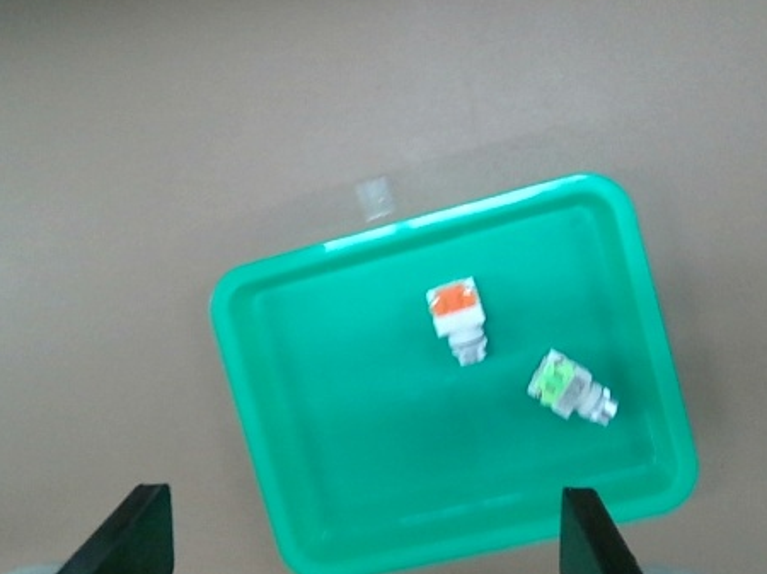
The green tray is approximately 32.9 cm in width.
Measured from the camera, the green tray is 53.9 cm away.
